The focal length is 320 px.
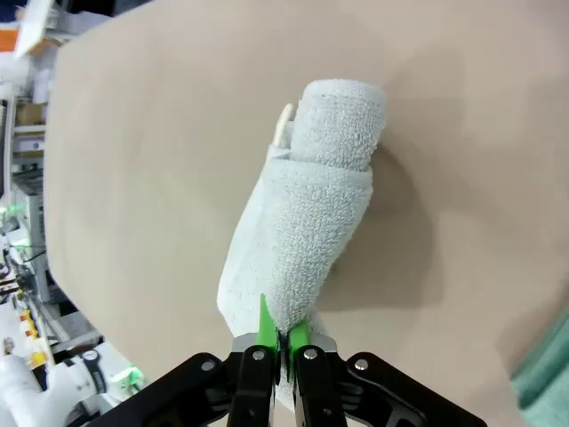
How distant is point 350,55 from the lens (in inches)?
8.93

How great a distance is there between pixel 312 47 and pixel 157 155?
229mm

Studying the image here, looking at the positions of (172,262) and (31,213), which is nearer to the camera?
(172,262)

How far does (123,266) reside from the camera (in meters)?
0.456

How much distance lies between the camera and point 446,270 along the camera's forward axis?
215 millimetres

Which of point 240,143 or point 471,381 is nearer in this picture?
point 471,381

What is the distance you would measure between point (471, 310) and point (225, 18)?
1.158 feet

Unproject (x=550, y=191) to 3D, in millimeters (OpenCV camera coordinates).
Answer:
(181, -20, 166)

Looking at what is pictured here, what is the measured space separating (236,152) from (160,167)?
0.124 metres

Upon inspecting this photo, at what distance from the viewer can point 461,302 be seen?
21.1 cm

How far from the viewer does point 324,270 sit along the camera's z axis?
11.8 centimetres

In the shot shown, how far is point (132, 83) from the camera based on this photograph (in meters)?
0.385

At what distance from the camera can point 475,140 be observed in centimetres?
19.0

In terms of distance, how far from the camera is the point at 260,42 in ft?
0.878

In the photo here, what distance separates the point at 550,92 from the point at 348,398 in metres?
0.226

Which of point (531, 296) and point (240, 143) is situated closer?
point (531, 296)

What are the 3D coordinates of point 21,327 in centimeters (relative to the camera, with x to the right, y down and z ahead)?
(-159.6, 64.5, 138.8)

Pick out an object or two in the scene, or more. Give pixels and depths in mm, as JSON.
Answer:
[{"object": "off-white towel", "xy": [307, 237], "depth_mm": 113}, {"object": "table", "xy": [160, 134], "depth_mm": 360}]
